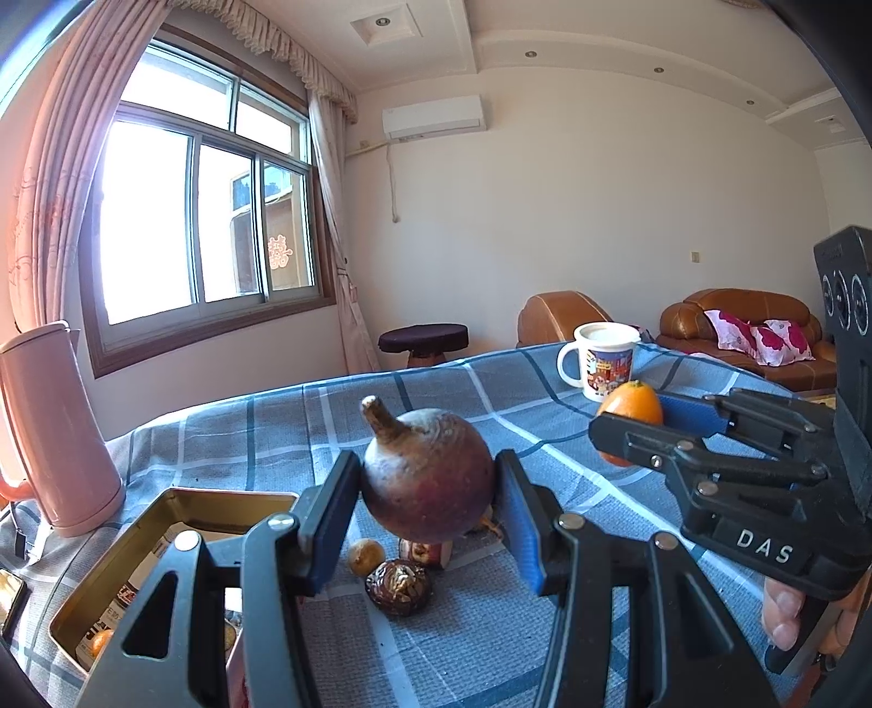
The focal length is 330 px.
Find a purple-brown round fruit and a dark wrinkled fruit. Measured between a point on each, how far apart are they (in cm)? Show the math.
Purple-brown round fruit: at (428, 480), depth: about 9.8 cm
Dark wrinkled fruit: at (398, 586), depth: about 16.5 cm
Gap across the image: about 9.3 cm
Depth gap = 16.5 - 9.8 = 6.7 cm
Total distance = sqrt(gap across the image^2 + depth gap^2) = sqrt(9.3^2 + 6.7^2) = 11.5 cm
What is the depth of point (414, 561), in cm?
19.1
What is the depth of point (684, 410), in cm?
12.7
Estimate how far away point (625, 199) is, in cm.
199.1
